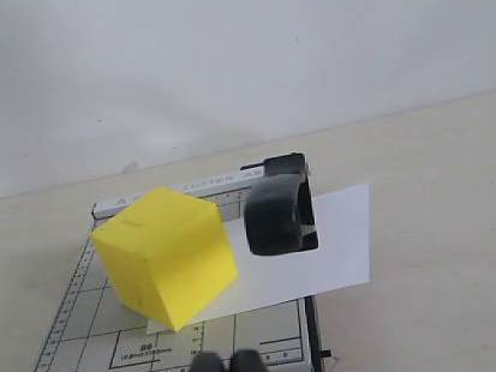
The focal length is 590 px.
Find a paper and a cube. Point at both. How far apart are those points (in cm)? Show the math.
Paper: pixel (269, 281), depth: about 38.8 cm
Cube: pixel (165, 251), depth: about 34.9 cm
Difference across the image: about 6.8 cm
Depth difference = 38.8 - 34.9 = 3.9 cm
Straight-line distance = sqrt(difference across the image^2 + depth difference^2) = sqrt(6.8^2 + 3.9^2) = 7.8 cm
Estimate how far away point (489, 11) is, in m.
0.55
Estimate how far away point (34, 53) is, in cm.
59.7
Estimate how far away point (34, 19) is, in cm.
57.7
